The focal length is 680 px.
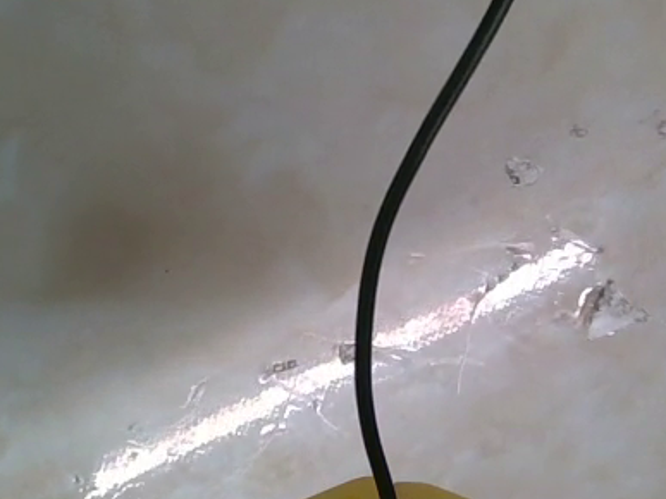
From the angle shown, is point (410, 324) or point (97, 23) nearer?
point (97, 23)

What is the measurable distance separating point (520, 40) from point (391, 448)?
3.82 inches

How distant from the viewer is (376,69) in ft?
0.461

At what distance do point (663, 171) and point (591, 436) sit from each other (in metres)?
0.068

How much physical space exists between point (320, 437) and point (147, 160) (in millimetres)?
72

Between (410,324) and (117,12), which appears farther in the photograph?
(410,324)

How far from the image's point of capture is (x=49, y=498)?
5.92 inches

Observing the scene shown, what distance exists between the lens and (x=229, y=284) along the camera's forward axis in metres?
0.146

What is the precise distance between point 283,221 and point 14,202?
0.052 m

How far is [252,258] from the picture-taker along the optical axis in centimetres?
14.6

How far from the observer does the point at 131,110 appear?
136 millimetres

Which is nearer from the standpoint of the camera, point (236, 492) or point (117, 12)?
point (117, 12)

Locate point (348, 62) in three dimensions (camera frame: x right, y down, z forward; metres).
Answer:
(0.003, -0.038, 0.140)

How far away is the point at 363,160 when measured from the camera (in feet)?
0.473

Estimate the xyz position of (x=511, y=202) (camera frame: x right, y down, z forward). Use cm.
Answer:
(4.1, -1.1, 15.1)

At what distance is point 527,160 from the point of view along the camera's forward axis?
0.149 meters

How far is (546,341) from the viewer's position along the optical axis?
15.9 centimetres
